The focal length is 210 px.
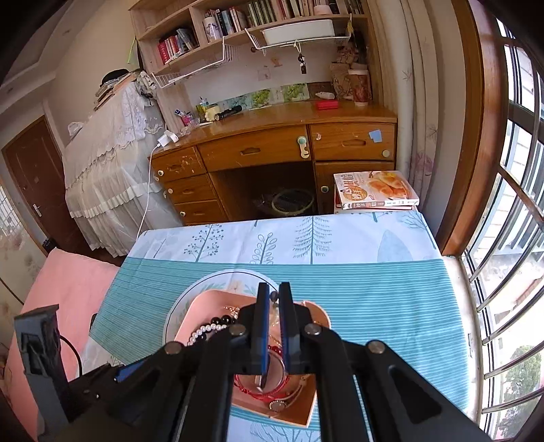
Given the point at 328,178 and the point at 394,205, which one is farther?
the point at 328,178

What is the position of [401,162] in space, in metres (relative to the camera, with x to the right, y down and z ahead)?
(0.496, -0.281, 0.661)

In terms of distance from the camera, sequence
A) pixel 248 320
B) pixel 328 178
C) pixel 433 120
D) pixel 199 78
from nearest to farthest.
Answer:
pixel 248 320 → pixel 433 120 → pixel 328 178 → pixel 199 78

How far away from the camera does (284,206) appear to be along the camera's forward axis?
1.144 meters

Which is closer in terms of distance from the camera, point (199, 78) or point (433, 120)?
point (433, 120)

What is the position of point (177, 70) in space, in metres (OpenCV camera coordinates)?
(-0.597, -1.030, 0.895)

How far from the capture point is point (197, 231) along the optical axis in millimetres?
437

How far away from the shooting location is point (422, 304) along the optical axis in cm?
21.1

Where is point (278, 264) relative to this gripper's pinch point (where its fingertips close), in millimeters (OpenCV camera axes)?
(7, 10, 194)

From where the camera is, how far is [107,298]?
0.348 meters

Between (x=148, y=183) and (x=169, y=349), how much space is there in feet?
4.125

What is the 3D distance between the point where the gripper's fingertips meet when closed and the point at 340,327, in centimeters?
14.9

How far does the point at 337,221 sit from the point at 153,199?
1.124m

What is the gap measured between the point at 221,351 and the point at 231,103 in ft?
4.604

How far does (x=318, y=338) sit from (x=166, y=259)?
40.0cm

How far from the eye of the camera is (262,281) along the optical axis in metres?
0.306

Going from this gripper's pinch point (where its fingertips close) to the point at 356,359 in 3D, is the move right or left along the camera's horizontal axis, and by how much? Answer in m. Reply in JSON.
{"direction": "right", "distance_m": 0.030}

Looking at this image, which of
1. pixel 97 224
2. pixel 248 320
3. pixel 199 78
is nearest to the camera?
pixel 248 320

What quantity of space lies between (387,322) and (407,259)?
0.355ft

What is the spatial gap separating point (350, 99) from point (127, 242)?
1778 mm

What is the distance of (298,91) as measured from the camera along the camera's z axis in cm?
101.2

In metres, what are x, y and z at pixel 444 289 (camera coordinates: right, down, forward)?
(0.241, 0.077, 0.211)

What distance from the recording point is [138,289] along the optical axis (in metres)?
0.348

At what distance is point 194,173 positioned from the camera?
0.941 m

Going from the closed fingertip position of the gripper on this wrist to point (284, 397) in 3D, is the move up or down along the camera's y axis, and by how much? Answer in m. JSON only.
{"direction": "down", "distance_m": 0.133}

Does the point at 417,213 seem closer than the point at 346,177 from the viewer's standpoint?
Yes

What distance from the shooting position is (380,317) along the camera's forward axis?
0.723 feet
